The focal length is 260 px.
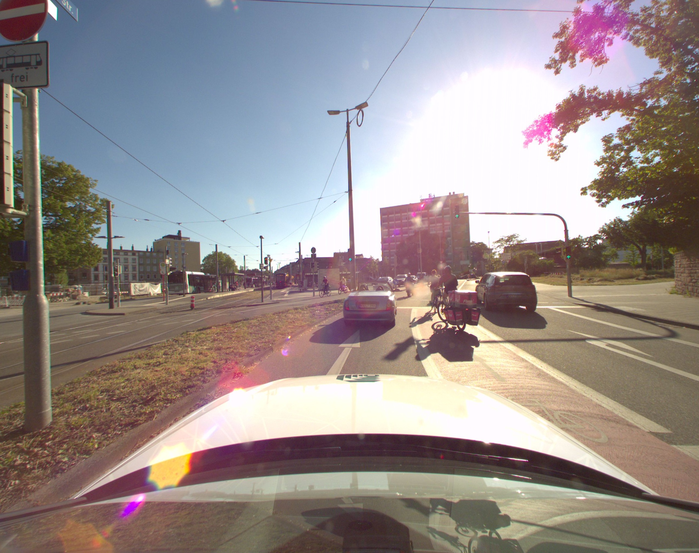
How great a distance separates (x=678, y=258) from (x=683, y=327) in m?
12.3

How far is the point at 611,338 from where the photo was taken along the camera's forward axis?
6.13 meters

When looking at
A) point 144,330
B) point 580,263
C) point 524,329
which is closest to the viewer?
point 524,329

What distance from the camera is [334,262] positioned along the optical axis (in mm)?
72787

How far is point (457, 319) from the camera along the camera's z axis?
6996mm

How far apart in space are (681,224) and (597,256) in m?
81.4

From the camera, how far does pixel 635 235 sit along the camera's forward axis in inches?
558

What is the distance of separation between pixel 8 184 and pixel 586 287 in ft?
94.0

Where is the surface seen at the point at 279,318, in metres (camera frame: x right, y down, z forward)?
(-2.57, 1.48, 9.02)

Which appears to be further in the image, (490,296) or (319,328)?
(490,296)

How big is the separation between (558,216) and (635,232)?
3626 millimetres

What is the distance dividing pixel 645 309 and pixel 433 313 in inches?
303

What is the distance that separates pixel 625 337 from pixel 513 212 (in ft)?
40.2

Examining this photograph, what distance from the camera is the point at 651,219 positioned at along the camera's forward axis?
12890mm

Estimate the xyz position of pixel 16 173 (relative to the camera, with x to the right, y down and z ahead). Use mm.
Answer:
(-3056, -900, 2362)

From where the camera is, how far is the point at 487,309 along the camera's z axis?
11086 millimetres

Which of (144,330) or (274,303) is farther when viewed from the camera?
(274,303)

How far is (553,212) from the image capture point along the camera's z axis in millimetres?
16574

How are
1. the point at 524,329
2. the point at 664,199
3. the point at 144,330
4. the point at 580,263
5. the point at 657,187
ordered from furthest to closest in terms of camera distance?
the point at 580,263
the point at 657,187
the point at 664,199
the point at 144,330
the point at 524,329

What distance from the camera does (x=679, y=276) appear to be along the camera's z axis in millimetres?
14685

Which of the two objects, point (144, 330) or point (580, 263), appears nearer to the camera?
point (144, 330)

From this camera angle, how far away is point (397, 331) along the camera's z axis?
7.43 metres

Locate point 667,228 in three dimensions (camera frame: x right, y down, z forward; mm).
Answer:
(14784, -2160, 12332)
